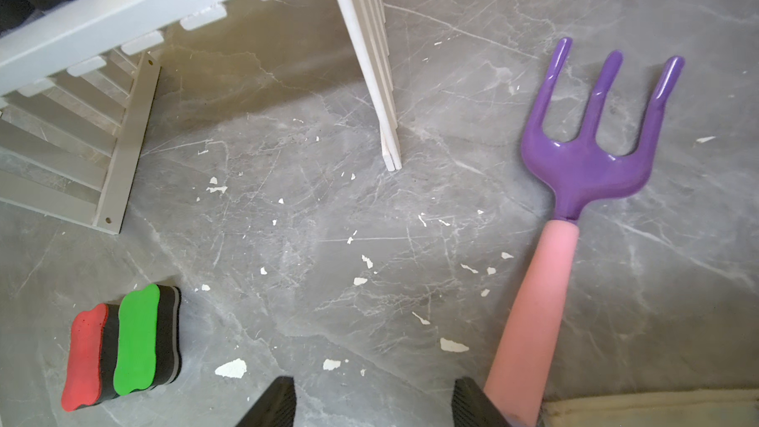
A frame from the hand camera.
Please find the distance between the pink handle at pixel <535, 327> and the gripper's fingertips. Measure in millimeters. The pink handle at pixel <535, 327> is 100mm away.
What's the distance from the claw tips to the green eraser at pixel <135, 339>? Measure in millimeters. 211mm.
Robot, how far are your fingertips from the red eraser at pixel <86, 357>? Measure in millimeters. Estimated at 254mm.
